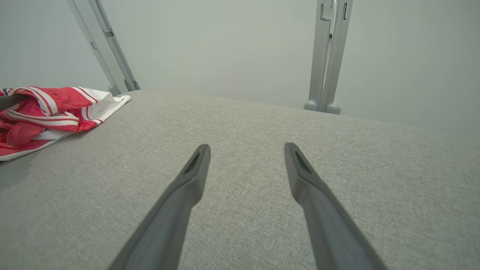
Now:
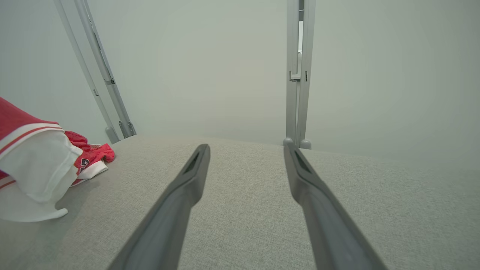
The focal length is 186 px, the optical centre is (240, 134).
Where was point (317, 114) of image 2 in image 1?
[355, 68]
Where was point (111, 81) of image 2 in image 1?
[111, 33]
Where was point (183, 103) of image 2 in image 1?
[186, 56]
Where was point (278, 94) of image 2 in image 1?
[303, 40]
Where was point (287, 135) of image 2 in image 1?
[310, 97]
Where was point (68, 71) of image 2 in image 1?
[59, 19]
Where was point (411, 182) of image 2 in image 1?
out of view
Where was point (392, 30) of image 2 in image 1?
out of view
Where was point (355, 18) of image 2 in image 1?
out of view
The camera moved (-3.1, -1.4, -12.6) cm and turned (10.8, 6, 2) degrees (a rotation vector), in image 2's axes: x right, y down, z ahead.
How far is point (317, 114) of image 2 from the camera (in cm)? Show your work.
Match in image 1: (355, 68)
Lens distortion: small
With the camera's turn undone = (355, 68) rotated by (-10.8, -6, -2) degrees = (324, 105)
Disparity in y = 105 - 114 = -9 px, too small to triangulate
Estimated depth ≈ 66.7 cm
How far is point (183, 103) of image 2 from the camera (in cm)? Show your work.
Match in image 1: (186, 56)
Lens distortion: small
With the camera's turn undone = (186, 56) rotated by (-10.8, -6, -2) degrees = (166, 95)
Disparity in x = 166 - 183 = -17 px
Pixels from centre = 166 - 240 = -74 px
Depth = (focal length · move right - pixels from centre · move ahead) / disparity = (186 · (-3.1) - (-74) · (-12.6)) / (-17) = (-576.6 - 932.4) / (-17) = -1509 / (-17) = 88.8 cm
